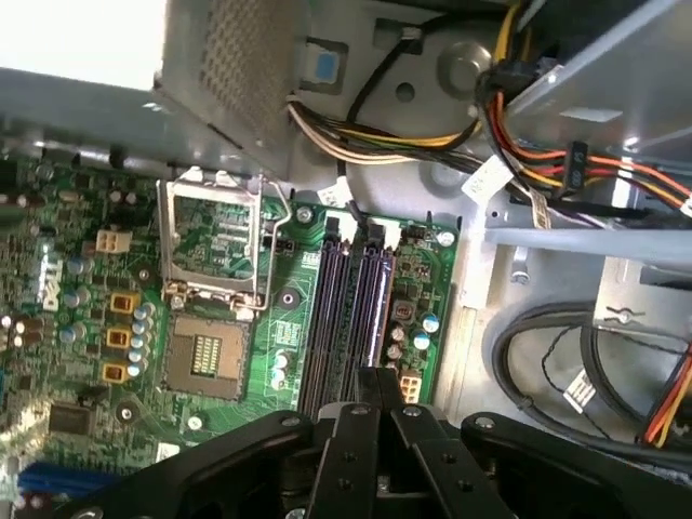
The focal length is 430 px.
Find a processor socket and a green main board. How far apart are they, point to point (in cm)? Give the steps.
Processor socket: at (207, 351), depth ≈ 22.1 cm
Green main board: at (65, 217), depth ≈ 21.5 cm
Gap across the image ≈ 9.9 cm
Depth gap = 22.1 - 21.5 = 0.6 cm
Straight-line distance = sqrt(gap across the image^2 + depth gap^2) = sqrt(9.9^2 + 0.6^2) = 9.9 cm
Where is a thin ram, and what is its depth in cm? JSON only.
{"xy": [378, 315], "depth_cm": 19.7}
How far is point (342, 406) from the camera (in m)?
0.125
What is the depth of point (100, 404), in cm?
22.4
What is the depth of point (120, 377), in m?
0.218
